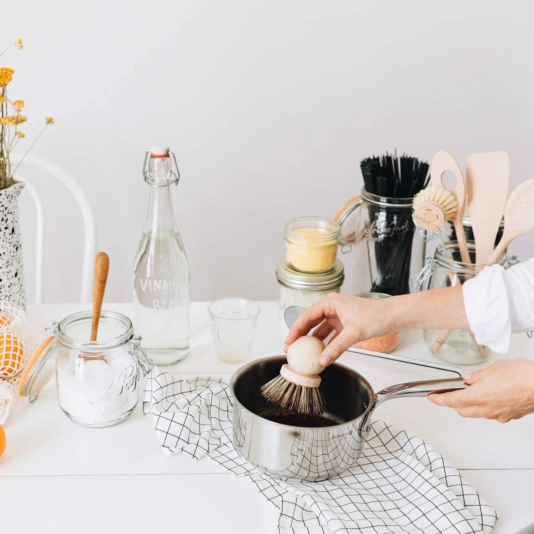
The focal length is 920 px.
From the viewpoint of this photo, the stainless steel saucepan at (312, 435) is 110 cm away.
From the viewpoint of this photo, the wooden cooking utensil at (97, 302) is 122 cm away.
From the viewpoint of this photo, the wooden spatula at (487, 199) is 141 cm away.
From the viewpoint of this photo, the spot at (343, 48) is 202 cm away.
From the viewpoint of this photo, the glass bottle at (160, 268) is 138 cm away.
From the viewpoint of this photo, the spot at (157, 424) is 122 cm away.
